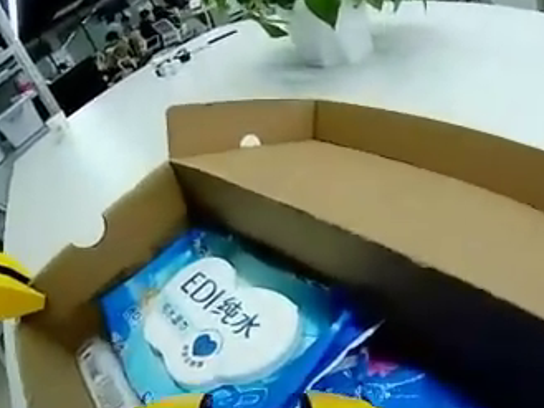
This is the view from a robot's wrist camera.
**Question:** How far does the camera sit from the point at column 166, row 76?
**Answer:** 985 millimetres

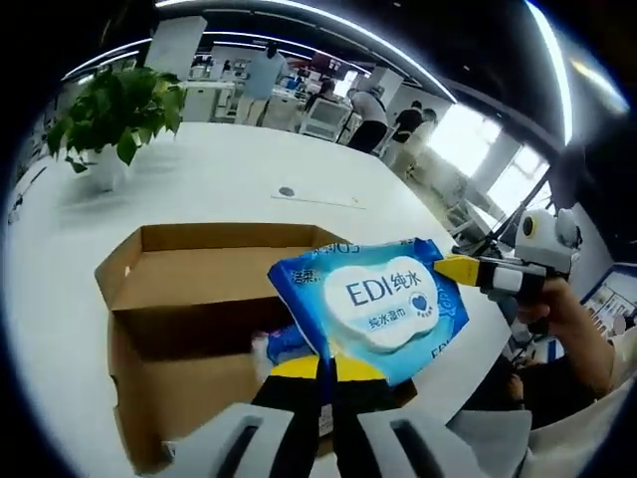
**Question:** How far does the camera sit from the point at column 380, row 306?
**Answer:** 136 millimetres

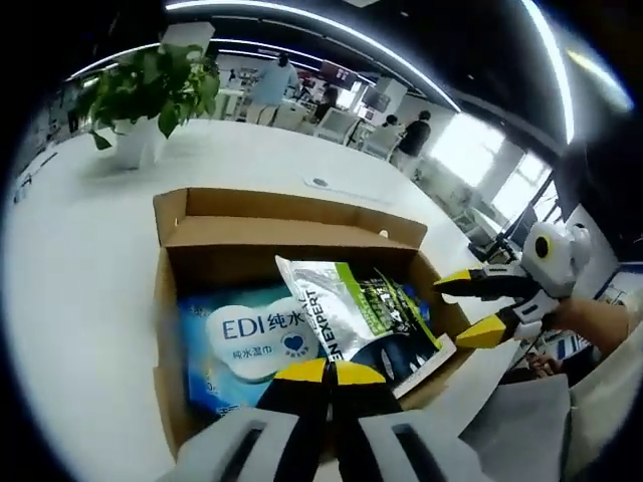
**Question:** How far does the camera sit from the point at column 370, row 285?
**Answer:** 191 millimetres

